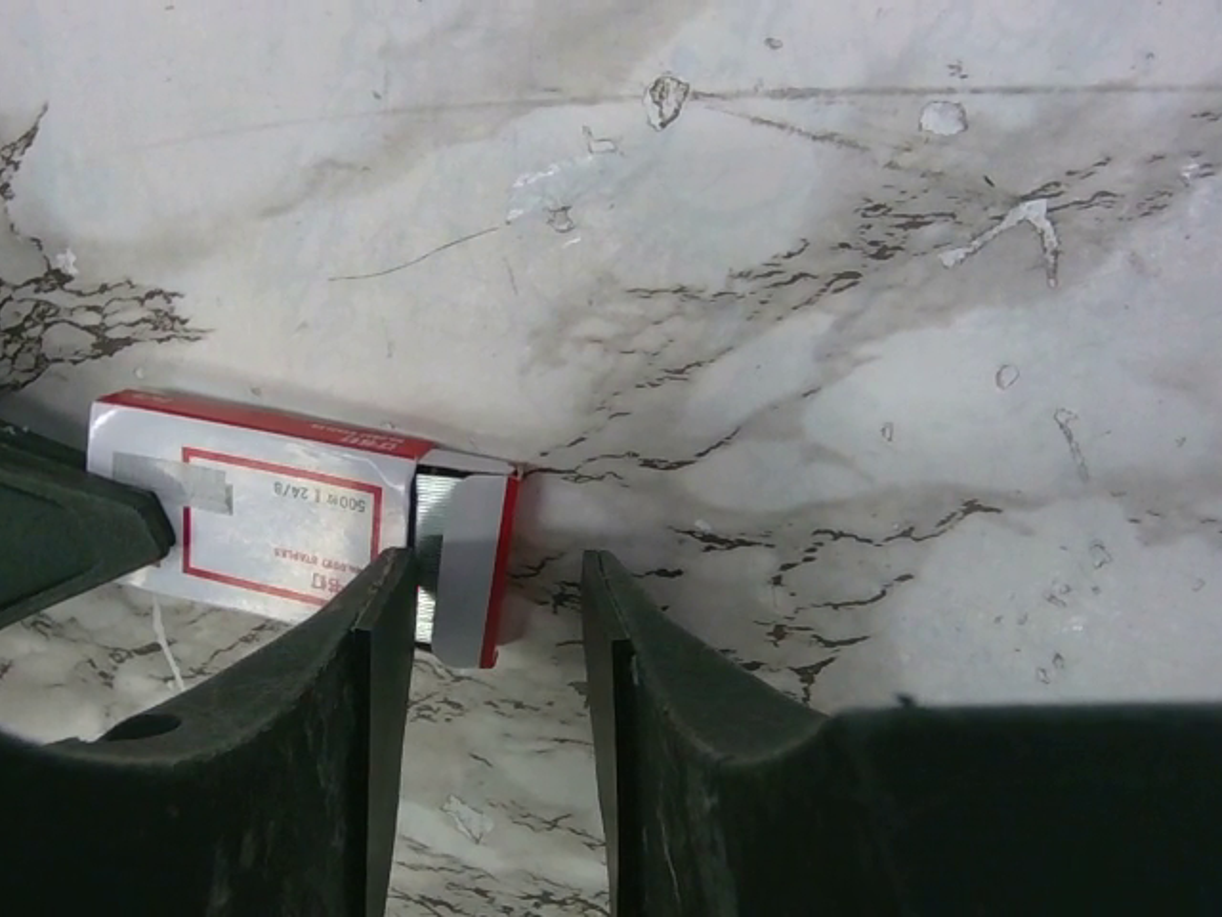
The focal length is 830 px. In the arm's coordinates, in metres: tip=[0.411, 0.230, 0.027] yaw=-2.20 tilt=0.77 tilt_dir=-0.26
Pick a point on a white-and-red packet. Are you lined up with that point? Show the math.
White-and-red packet: pixel (287, 491)
Going straight down, the gripper lands at: (510, 562)
Gap right in the picture ≈ -0.042 m
Gap up in the picture ≈ 0.012 m
Picture right, in the arm's axes = (cos(yaw), sin(yaw)) = (cos(-2.20), sin(-2.20)) = (-0.589, -0.808)
Picture up, in the arm's axes = (-sin(yaw), cos(yaw)) = (0.808, -0.589)
Move = gap right * picture right + gap up * picture up = -0.042 * (-0.589, -0.808) + 0.012 * (0.808, -0.589) = (0.034, 0.027) m
New position = tip + move = (0.411, 0.230) + (0.034, 0.027) = (0.445, 0.257) m
Distance to move = sqrt(0.034^2 + 0.027^2) = 0.043 m
Lined up (within 0.02 m)? 0.043 >= 0.02, so no
